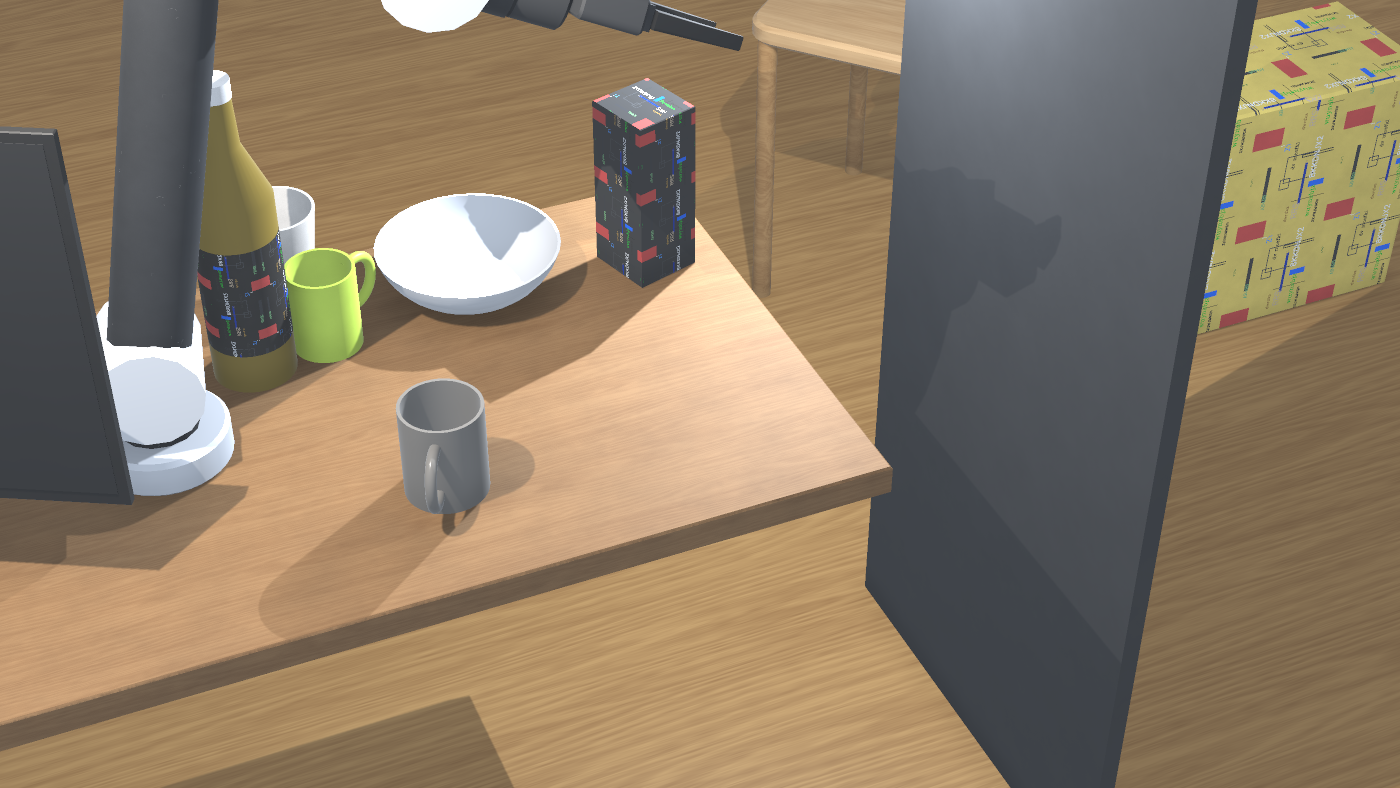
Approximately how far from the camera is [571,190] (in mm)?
3475

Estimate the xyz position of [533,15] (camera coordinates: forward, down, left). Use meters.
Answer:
(1.679, -0.296, 0.130)

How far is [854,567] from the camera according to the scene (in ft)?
9.092

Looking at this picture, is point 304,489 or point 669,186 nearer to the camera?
point 304,489

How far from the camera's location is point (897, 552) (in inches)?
103.01

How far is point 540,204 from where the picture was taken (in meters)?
3.442

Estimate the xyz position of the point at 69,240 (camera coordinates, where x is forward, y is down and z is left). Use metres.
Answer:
(1.540, -0.110, 0.453)

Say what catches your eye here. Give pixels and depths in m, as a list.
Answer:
- box [644,181]: 1.998 m
- bowl [467,252]: 2.105 m

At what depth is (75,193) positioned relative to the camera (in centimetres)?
346.2

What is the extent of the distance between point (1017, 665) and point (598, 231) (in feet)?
2.314

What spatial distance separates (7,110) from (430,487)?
2221mm

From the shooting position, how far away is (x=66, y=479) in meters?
1.683

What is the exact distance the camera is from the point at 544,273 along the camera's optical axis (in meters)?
2.007

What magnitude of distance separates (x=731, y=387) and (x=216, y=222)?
0.478 m

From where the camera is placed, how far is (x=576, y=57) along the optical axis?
150.30 inches

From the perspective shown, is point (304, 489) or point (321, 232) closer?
point (304, 489)

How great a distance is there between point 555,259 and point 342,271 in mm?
198
